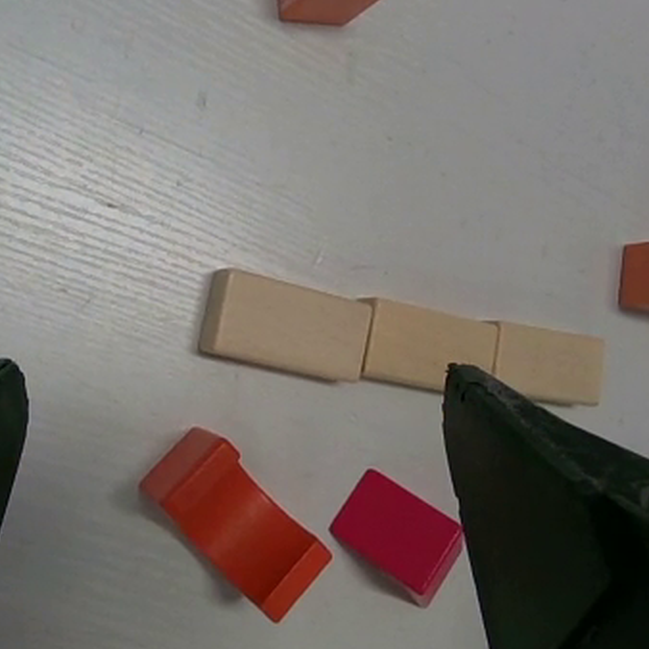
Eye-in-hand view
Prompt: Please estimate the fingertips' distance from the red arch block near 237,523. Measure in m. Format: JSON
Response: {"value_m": 0.128}

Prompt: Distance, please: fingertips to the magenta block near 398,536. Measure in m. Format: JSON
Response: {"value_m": 0.160}

